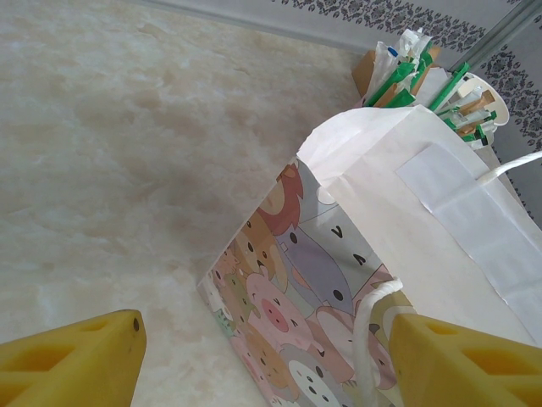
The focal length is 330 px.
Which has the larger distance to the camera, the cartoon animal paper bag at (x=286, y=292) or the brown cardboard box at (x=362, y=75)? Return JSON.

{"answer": "brown cardboard box"}

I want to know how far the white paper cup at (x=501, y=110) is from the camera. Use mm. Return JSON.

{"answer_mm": 432}

